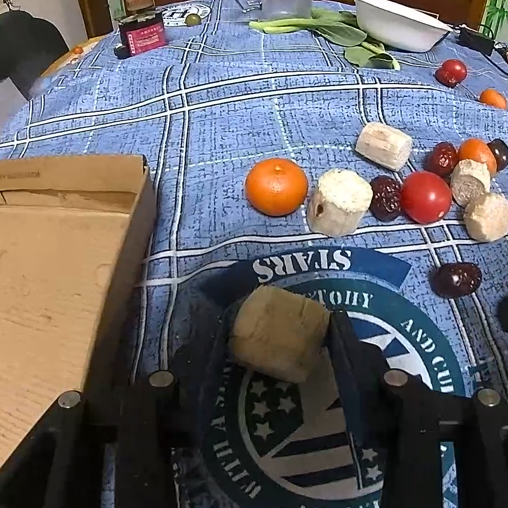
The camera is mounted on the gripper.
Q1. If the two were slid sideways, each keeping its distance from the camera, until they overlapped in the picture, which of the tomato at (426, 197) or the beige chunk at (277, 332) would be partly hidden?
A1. The tomato

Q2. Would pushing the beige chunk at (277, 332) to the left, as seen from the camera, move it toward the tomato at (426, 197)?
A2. No

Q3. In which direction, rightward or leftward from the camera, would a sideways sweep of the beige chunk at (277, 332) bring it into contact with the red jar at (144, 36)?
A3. Leftward

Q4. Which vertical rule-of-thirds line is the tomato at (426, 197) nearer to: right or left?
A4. Right

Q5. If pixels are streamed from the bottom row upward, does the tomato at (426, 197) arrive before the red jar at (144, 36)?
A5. Yes

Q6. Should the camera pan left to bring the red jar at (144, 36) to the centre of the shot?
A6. Yes

